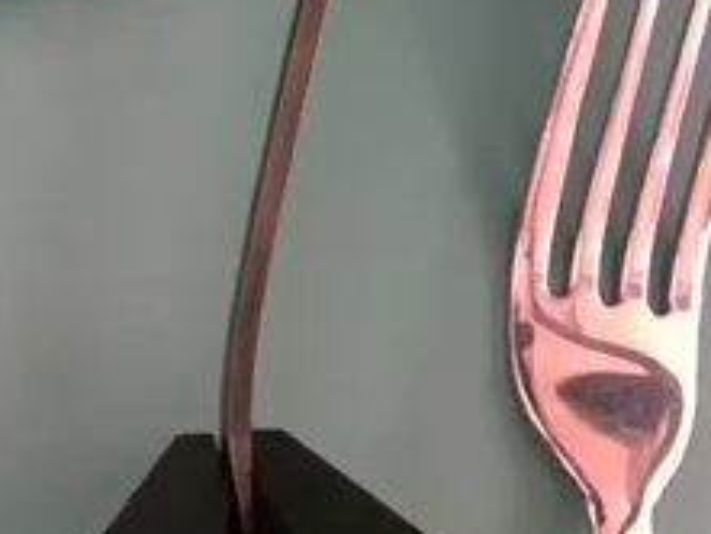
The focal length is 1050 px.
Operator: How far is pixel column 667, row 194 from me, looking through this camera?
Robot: 0.133 metres.
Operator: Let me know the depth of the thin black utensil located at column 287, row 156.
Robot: 0.119 metres.
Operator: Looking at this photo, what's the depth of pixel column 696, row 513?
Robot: 0.125 metres.
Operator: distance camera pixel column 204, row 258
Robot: 0.113 metres.
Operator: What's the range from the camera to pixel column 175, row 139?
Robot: 0.115 metres.
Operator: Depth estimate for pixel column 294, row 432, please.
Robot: 0.112 metres.
